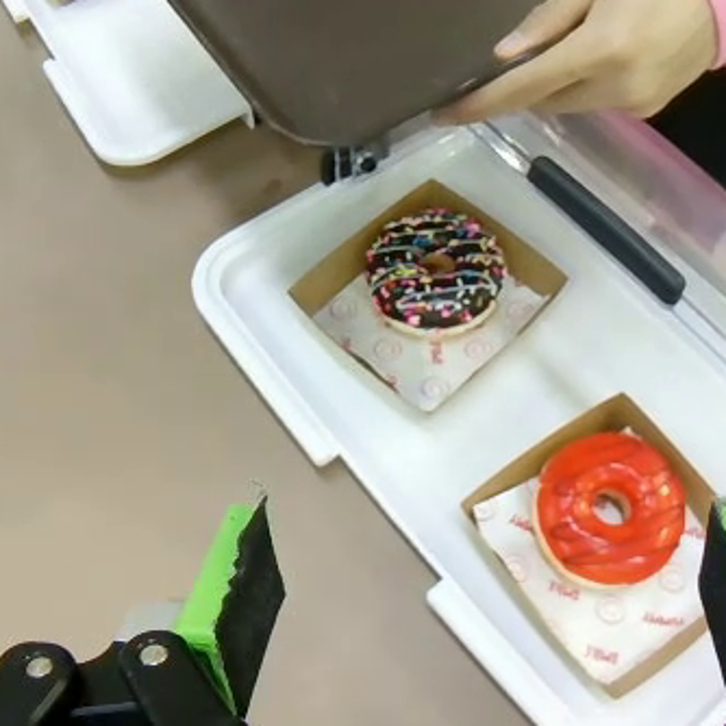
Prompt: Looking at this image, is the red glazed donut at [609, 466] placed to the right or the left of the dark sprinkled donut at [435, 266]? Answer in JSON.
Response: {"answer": "right"}

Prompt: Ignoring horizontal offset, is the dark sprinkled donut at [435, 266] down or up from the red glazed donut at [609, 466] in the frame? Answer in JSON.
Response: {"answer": "up"}

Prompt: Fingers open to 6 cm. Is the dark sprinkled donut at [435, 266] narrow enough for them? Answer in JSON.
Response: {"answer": false}

